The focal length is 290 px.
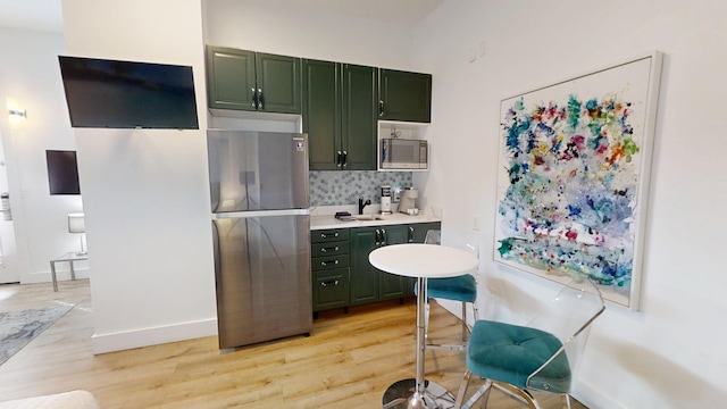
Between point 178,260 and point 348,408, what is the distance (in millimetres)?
1792

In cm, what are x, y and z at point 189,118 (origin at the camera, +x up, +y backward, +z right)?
(64, -221, -131)

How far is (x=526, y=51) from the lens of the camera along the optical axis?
2090mm

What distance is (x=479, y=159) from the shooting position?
254 cm

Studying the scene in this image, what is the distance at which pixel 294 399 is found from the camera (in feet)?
6.08

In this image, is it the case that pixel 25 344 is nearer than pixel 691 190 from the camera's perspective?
No

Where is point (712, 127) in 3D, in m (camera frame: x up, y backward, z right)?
(0.33, -1.26, 1.49)

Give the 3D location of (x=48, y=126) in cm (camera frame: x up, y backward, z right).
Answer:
(95, -358, -384)

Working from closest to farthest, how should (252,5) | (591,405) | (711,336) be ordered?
(711,336) < (591,405) < (252,5)

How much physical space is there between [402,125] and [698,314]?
272 centimetres

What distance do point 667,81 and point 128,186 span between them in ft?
11.3

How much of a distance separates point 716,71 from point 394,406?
2273 mm

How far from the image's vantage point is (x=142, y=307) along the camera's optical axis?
2420mm

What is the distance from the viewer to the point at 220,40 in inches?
110

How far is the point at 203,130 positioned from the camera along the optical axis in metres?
2.42

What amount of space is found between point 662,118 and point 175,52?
124 inches

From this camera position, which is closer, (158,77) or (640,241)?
(640,241)

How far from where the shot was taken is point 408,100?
123 inches

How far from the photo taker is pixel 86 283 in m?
3.79

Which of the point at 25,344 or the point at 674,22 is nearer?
the point at 674,22

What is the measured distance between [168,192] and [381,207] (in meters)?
2.08

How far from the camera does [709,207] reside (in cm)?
127

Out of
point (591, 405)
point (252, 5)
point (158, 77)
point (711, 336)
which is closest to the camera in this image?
point (711, 336)
